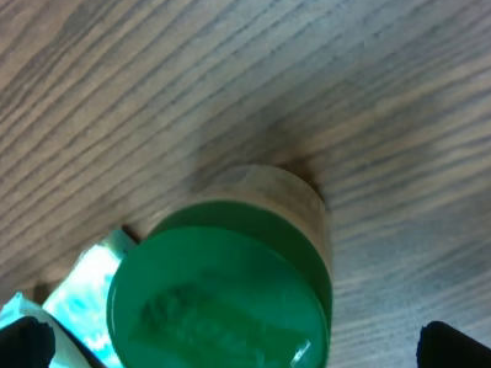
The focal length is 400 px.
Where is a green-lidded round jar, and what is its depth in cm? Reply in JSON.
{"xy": [219, 299], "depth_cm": 11.0}
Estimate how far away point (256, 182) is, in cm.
15.3
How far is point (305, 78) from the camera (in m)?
0.17
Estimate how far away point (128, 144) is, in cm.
19.4
